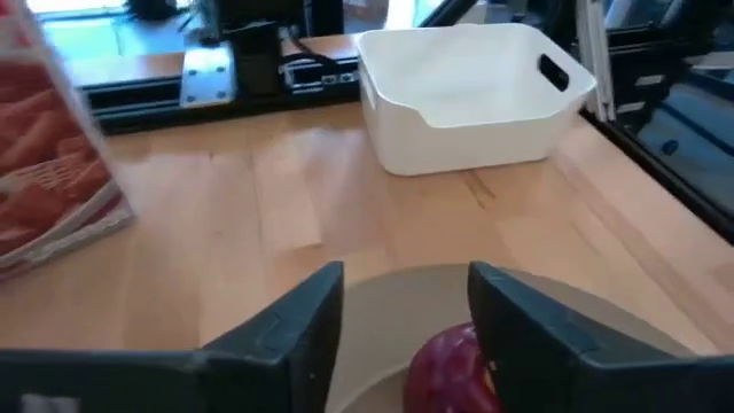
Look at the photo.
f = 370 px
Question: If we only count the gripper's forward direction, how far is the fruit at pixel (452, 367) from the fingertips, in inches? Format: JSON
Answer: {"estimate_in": 1.0}

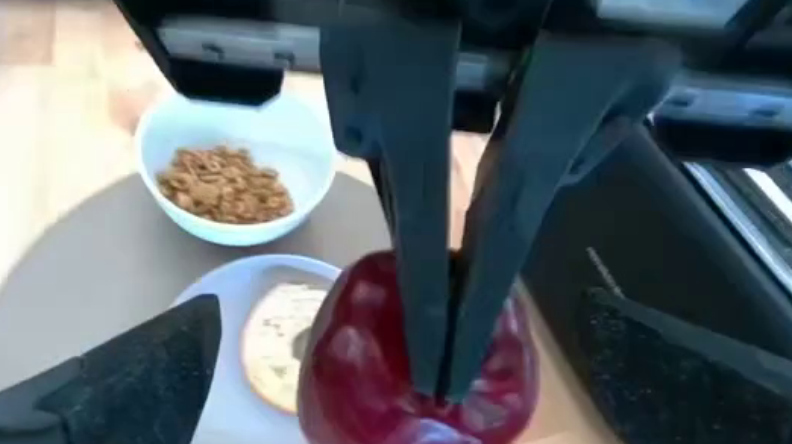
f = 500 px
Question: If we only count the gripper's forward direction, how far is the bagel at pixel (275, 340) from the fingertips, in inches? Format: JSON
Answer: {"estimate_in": 8.5}

